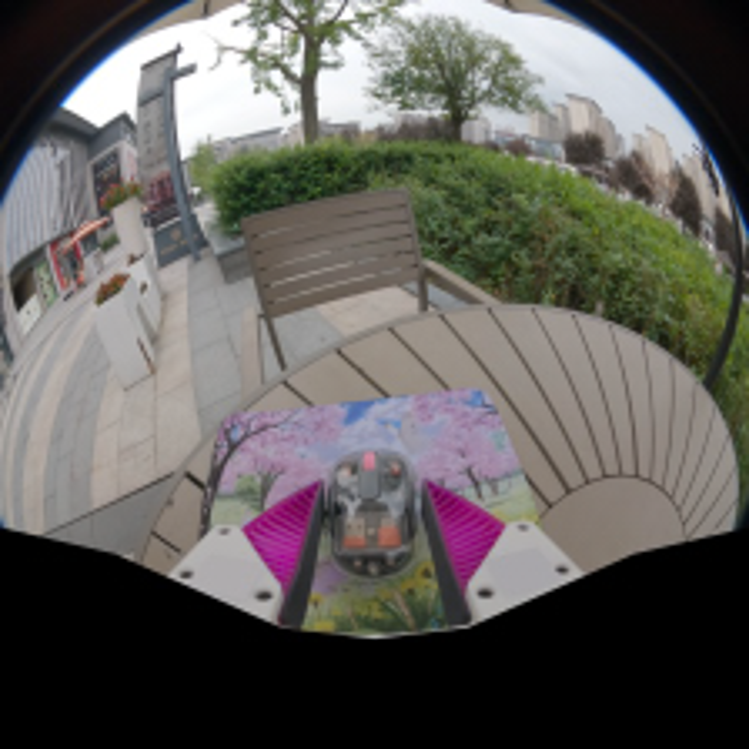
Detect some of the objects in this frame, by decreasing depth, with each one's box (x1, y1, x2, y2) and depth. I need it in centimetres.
white planter: [127, 254, 160, 341]; 186.2 cm
brown slatted chair: [241, 191, 495, 368]; 76.4 cm
cherry blossom mouse pad: [201, 391, 538, 635]; 24.3 cm
green tree: [234, 475, 264, 512]; 21.5 cm

